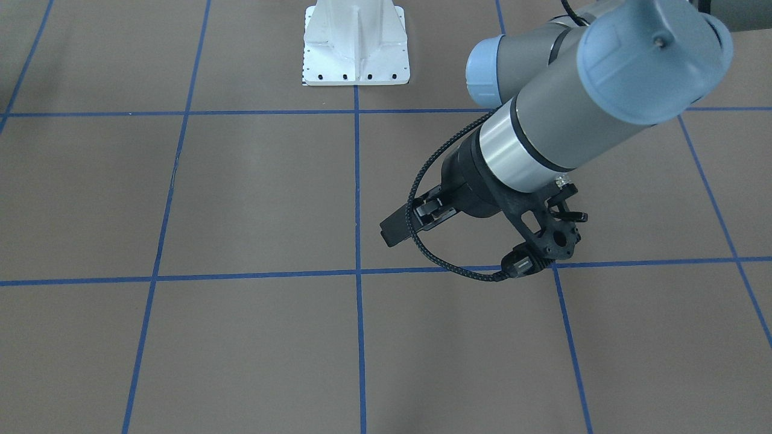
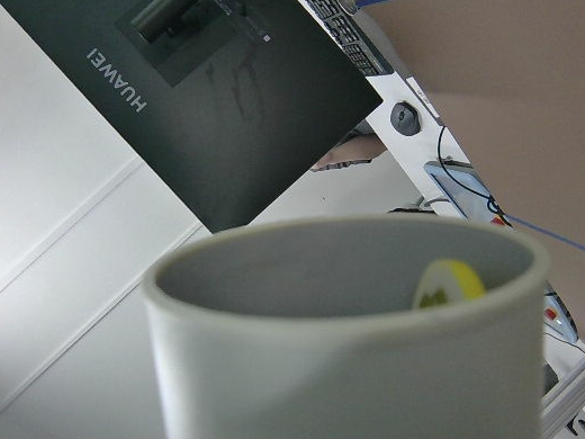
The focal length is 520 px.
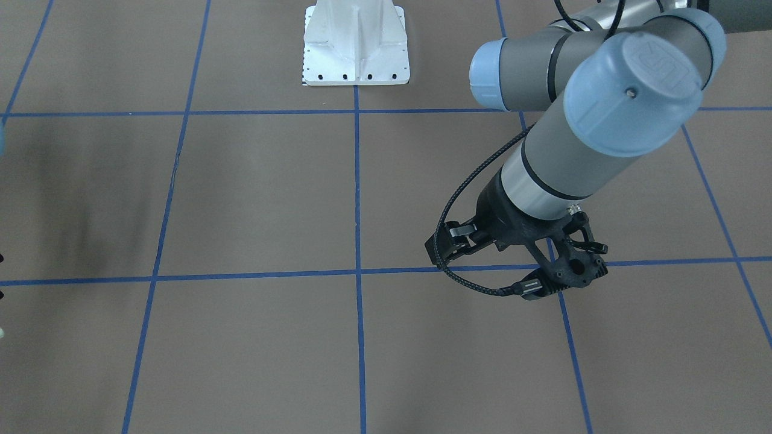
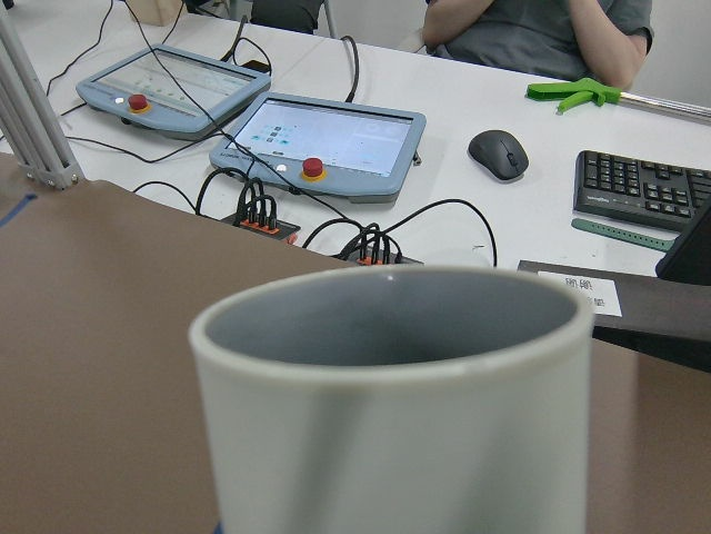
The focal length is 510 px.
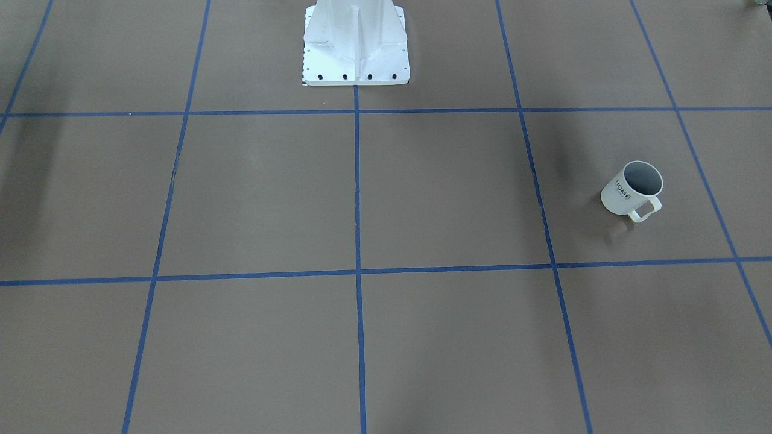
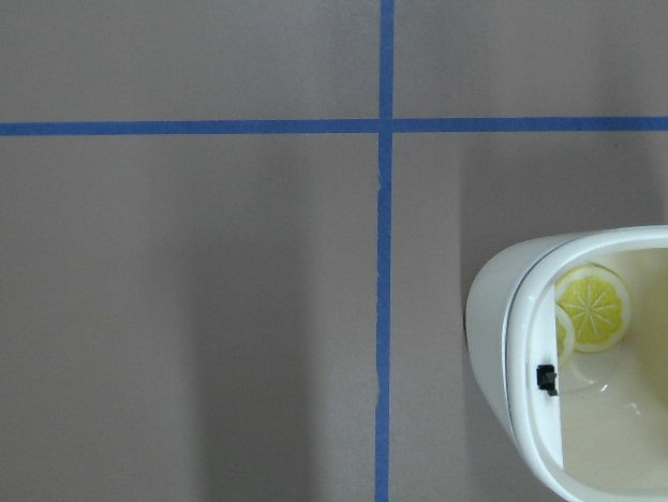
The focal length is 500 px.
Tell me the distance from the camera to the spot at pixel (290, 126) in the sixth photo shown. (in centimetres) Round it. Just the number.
37
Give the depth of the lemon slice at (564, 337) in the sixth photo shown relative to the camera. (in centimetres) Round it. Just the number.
35
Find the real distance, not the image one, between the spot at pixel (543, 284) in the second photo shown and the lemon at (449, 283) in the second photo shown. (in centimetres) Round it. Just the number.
3
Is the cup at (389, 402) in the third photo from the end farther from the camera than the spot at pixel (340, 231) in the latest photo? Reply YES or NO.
NO
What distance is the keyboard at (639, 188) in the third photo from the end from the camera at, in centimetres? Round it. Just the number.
74
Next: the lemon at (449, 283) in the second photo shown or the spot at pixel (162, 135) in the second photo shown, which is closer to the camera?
lemon at (449, 283) in the second photo shown
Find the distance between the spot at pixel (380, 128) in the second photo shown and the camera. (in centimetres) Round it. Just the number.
139
